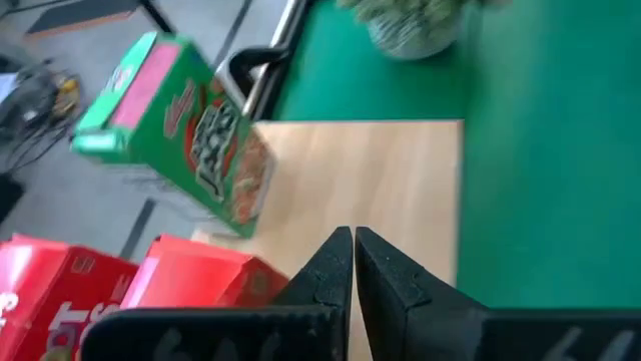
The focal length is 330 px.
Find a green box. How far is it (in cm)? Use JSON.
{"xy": [163, 123], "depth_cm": 16.0}
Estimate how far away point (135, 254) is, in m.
1.419
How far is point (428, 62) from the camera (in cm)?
33.2
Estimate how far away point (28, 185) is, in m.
1.923
